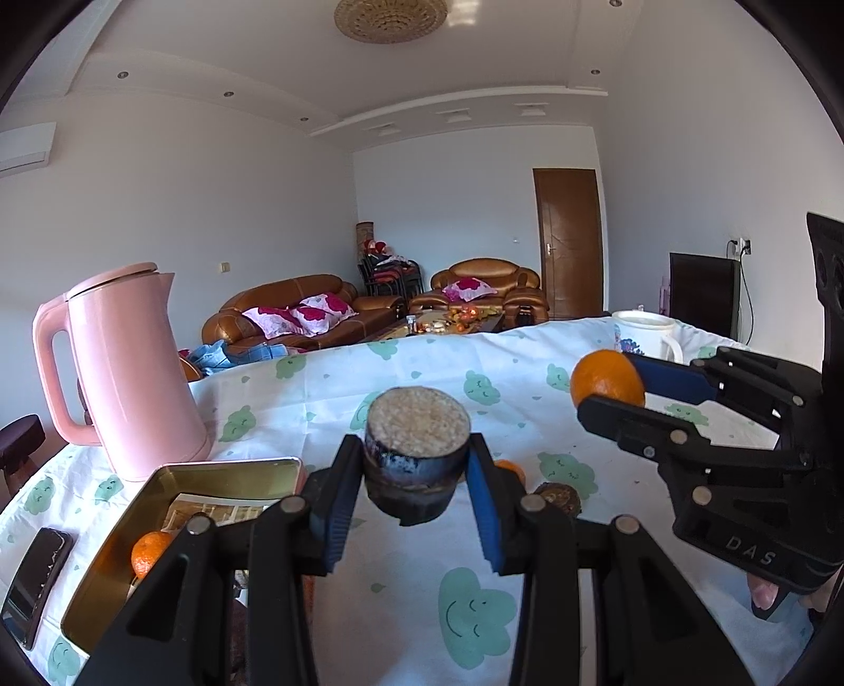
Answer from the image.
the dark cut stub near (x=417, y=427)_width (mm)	33
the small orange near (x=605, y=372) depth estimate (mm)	124
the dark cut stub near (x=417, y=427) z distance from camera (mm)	105
